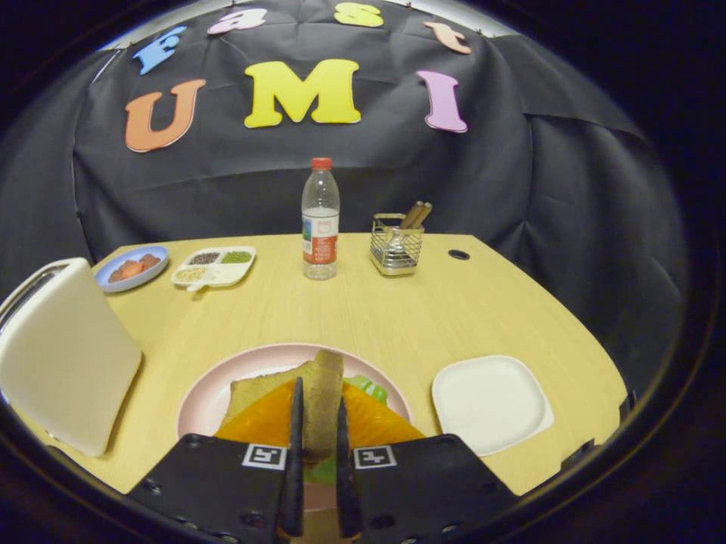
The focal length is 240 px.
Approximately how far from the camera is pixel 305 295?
39.0 centimetres

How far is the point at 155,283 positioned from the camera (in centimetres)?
36.3

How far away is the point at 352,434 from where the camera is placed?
8.0 cm

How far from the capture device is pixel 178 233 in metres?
0.625

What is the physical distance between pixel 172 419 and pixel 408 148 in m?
0.913

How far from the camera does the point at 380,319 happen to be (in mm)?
346

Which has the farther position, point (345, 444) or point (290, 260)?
point (290, 260)

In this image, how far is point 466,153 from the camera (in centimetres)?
72.4

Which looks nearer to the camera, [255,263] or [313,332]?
[313,332]

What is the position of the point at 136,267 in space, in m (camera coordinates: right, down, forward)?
(-0.484, -0.017, 0.355)

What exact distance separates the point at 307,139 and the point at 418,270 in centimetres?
54.6

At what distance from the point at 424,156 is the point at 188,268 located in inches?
30.81

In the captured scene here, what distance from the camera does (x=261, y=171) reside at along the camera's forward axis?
0.630 meters

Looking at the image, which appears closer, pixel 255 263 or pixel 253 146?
pixel 255 263

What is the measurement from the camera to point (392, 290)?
42.3cm

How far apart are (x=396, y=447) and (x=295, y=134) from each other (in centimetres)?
80.0

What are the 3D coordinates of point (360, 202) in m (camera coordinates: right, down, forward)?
(-0.004, -0.259, 0.760)

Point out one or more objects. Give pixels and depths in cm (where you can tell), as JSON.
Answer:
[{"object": "wooden table", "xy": [366, 310], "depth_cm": 36.5}, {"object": "white toaster", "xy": [63, 355]}, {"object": "water bottle", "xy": [321, 219]}, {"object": "wire basket", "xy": [396, 248]}, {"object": "pink plate", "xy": [207, 400], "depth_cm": 16.8}, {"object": "blue dish", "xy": [131, 268], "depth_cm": 34.6}]
